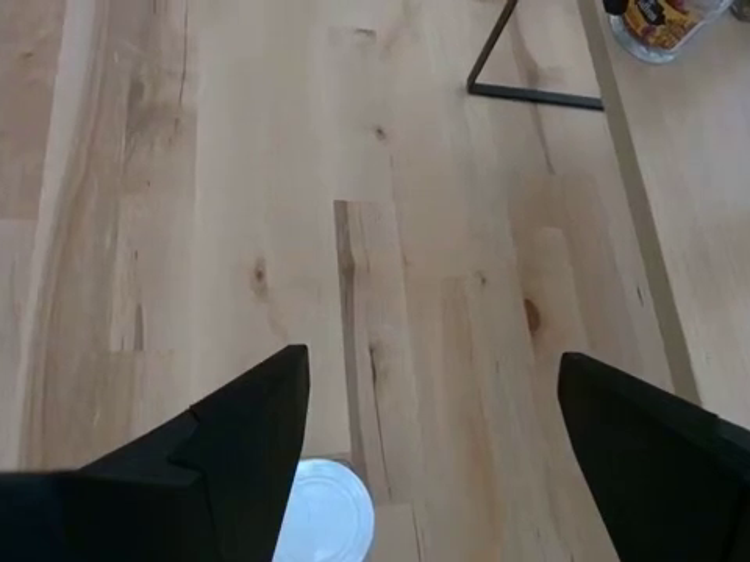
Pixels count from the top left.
- Check the distance from my fingertips to the white lid at (325, 511). Report lengths in cm. A rough figure will do.
- Around 11 centimeters, I'd say.
